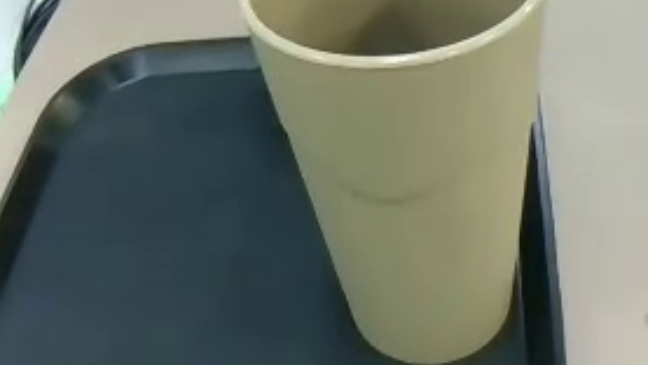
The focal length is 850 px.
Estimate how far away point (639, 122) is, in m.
0.405
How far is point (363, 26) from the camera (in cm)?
28.2
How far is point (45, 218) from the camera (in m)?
0.393
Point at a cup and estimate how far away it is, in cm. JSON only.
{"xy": [394, 8], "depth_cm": 27.8}
